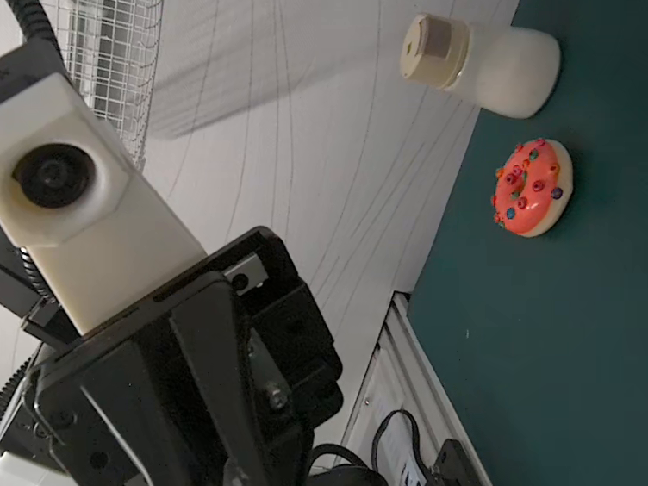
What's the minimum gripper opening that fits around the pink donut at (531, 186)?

I'd say 6 centimeters.

